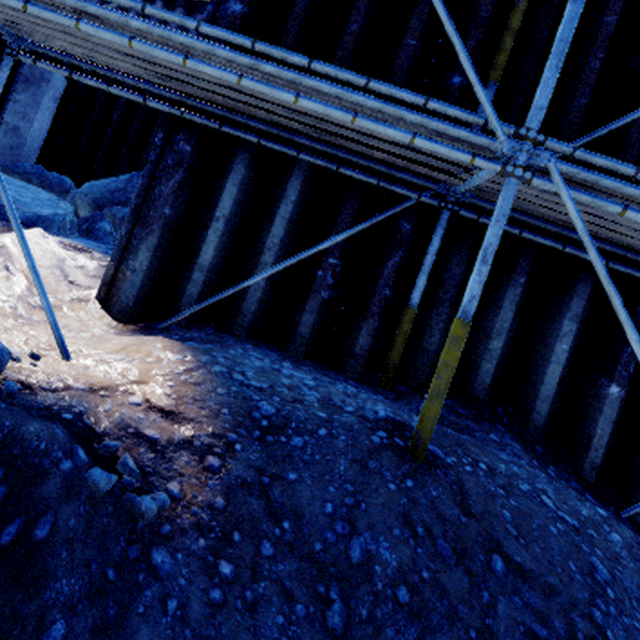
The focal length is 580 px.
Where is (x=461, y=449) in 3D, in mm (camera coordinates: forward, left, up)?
(3754, -827, -746)

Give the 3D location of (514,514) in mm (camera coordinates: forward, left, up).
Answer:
(3390, -1003, -997)

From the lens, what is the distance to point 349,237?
194 inches

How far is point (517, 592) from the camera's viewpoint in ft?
9.87

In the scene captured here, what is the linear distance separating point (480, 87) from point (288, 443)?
2201mm

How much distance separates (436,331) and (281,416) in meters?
2.09

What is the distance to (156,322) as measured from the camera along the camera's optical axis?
4.98 metres

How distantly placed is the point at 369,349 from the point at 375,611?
2.55m

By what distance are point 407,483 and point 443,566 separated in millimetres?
418

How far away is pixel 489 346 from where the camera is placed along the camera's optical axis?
499 cm

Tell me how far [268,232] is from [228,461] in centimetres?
246

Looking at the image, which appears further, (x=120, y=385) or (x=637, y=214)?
(x=637, y=214)

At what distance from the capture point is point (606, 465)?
5202 millimetres

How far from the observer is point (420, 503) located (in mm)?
3134

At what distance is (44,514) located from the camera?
2.14 m

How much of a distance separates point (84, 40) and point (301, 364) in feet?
9.82

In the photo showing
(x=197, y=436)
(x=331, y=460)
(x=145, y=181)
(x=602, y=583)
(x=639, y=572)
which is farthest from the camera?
(x=145, y=181)

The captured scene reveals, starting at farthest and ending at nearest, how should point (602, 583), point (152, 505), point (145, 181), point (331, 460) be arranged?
point (145, 181), point (602, 583), point (331, 460), point (152, 505)

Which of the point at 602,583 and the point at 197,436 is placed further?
the point at 602,583

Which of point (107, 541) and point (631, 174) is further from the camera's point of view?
point (631, 174)

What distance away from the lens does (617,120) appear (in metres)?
4.84

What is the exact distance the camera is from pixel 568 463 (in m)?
5.09

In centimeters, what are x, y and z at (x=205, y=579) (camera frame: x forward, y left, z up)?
(236, 46, -98)
